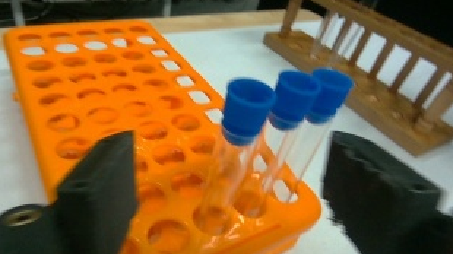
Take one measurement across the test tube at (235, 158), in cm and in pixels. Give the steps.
Physical size ≈ 1.4 cm
Opposite edges: (213, 152), (250, 162)
Apparent size = √((250 − 213)² + (162 − 152)²) = 38 px
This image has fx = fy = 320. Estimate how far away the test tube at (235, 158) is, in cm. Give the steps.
Distance = focal length × physical size / apparent size = 320 × 1.4 / 38 = 11.8 cm
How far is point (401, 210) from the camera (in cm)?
6.7
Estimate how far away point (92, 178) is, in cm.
7.1
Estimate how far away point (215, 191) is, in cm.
13.2
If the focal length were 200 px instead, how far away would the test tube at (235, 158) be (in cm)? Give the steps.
Distance = focal length × physical size / apparent size = 200 × 1.4 / 38 = 7.4 cm
